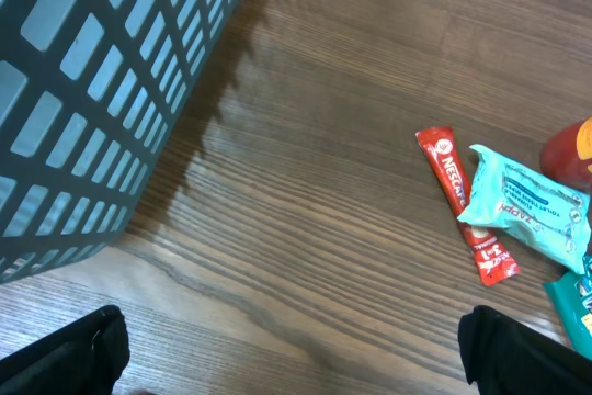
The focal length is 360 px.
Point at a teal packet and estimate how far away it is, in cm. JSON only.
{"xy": [523, 204], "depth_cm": 30.3}
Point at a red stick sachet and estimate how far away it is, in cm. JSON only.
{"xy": [497, 263], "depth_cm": 31.7}
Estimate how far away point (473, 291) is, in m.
0.323
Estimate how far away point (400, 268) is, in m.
0.323
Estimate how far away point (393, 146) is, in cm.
34.0
